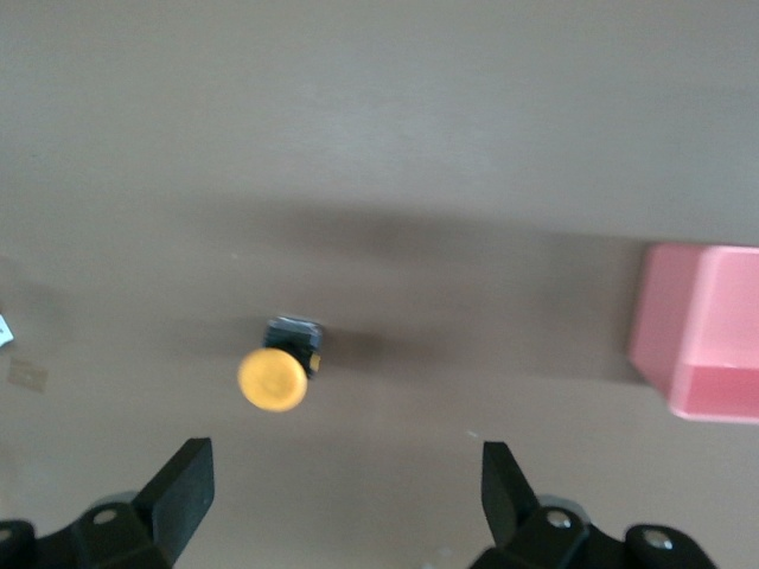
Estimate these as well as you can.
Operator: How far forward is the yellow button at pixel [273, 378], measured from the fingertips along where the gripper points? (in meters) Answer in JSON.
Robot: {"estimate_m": 0.109}
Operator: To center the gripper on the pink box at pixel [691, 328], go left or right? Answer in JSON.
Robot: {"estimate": "right"}
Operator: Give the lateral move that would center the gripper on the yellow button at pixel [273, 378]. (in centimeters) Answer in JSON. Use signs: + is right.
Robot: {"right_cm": -5.3}
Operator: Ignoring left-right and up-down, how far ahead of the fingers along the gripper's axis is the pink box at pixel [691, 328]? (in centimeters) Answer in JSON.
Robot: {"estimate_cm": 11.7}
